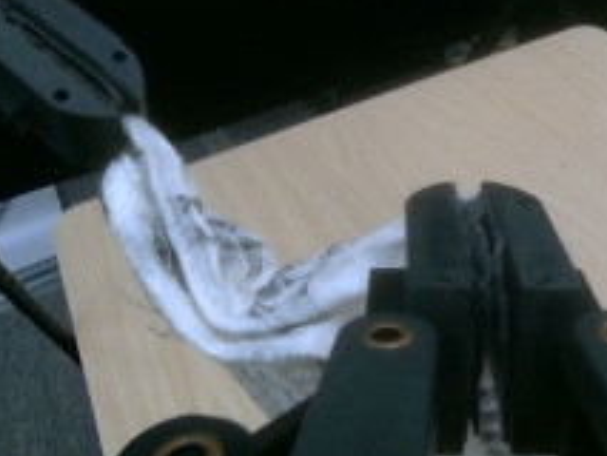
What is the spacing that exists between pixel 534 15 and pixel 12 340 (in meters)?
1.397

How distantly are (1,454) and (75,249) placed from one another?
77.3cm

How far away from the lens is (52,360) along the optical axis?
124.6cm

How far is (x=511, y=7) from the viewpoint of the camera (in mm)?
1480

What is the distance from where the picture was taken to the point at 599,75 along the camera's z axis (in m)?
0.580

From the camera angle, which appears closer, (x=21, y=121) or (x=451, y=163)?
(x=21, y=121)

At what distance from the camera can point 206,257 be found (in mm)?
118

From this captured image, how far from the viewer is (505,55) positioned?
2.064ft

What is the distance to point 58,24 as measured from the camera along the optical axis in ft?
0.481

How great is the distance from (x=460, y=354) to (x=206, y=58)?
39.65 inches

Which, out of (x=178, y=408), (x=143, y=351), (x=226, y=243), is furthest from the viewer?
(x=143, y=351)

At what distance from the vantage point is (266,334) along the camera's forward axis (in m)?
0.102

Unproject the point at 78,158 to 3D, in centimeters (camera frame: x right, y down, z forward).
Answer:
(-5.0, -1.6, 14.9)

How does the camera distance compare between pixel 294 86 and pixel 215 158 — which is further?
pixel 294 86

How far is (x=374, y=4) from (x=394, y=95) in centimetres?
64.0

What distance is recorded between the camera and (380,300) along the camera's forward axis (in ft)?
0.261

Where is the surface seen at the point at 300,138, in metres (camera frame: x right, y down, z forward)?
(-0.001, -0.083, 0.575)

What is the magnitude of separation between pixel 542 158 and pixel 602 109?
0.098 meters

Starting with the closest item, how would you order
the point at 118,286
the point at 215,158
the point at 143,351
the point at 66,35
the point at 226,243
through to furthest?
the point at 226,243, the point at 66,35, the point at 143,351, the point at 118,286, the point at 215,158

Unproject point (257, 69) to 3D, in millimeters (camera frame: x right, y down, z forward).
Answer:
(-75, -276, 1092)

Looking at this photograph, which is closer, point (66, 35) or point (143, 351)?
point (66, 35)

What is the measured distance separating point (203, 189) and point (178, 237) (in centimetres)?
41.8

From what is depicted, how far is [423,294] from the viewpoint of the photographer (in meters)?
0.071
